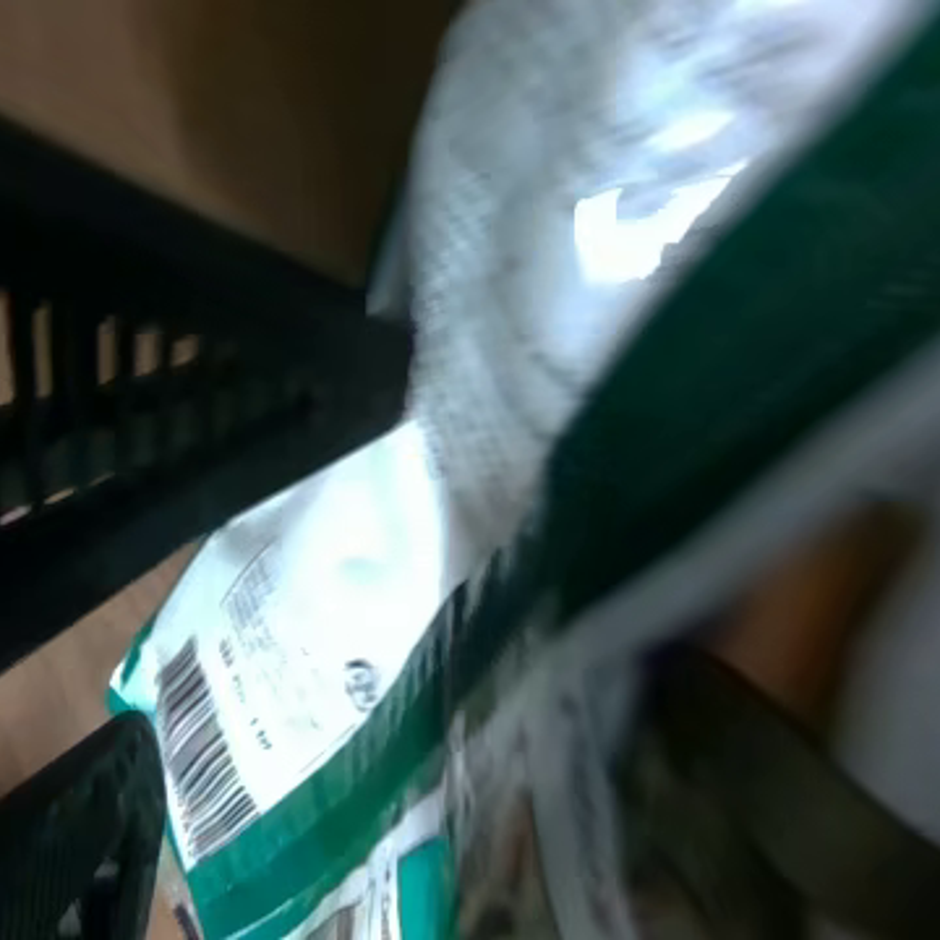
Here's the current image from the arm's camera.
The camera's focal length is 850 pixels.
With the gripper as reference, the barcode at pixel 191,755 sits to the left.
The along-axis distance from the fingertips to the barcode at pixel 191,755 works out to 6.3 centimeters.
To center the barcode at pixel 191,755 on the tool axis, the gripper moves 5.2 centimeters to the left and 5.7 centimeters down.
